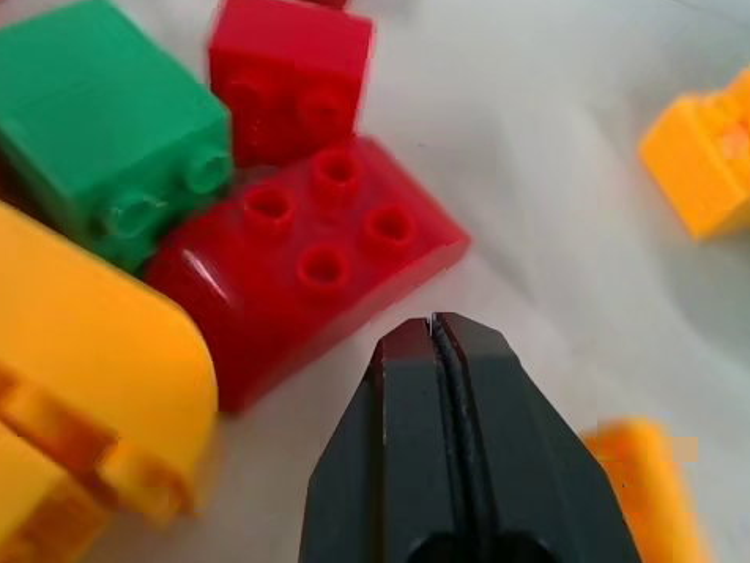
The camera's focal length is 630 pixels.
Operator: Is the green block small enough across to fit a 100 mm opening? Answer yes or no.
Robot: Yes
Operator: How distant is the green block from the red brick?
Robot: Roughly 43 mm
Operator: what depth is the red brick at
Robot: Roughly 107 mm
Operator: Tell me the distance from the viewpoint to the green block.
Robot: Roughly 101 mm
